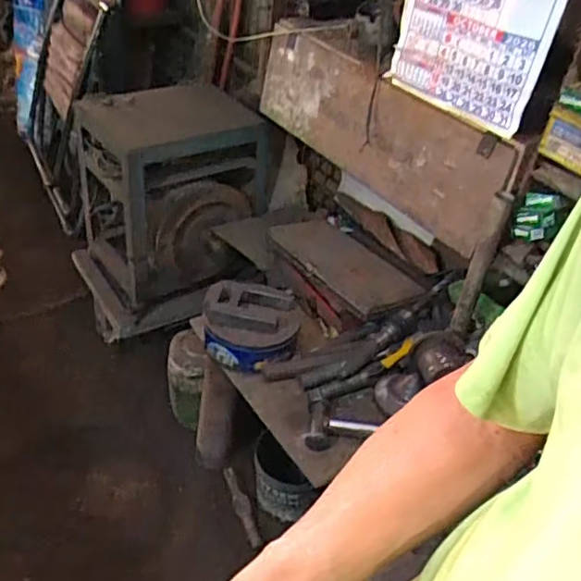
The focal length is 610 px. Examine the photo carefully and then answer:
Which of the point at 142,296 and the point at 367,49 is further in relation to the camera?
the point at 142,296

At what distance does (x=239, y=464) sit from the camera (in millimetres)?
1521

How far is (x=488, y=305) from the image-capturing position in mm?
1210

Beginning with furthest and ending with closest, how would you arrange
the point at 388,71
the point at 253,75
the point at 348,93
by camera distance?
the point at 253,75 → the point at 348,93 → the point at 388,71

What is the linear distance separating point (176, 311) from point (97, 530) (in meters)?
0.645

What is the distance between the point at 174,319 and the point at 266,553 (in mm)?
1461

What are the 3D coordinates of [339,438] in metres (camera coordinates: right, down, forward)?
(0.085, 0.256, 1.054)

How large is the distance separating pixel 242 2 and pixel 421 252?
1.059m

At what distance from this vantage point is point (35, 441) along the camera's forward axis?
1.513 meters

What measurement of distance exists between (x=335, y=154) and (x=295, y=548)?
1.051 meters

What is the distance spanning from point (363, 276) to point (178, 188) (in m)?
0.588

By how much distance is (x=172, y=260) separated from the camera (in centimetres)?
170.6

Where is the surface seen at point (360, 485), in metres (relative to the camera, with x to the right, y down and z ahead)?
(0.048, 0.134, 0.422)

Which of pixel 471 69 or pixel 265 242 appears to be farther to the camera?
pixel 265 242

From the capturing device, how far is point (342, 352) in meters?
1.198

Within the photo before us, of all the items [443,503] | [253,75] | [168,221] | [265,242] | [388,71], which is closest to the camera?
[443,503]

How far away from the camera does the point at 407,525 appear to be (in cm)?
41.5

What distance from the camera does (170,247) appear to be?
1676mm

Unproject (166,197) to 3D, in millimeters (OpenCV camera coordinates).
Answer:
(-326, -244, 1604)

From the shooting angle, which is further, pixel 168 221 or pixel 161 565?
pixel 168 221

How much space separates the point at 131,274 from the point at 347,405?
0.792m

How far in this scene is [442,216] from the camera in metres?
1.131

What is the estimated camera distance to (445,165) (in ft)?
3.637
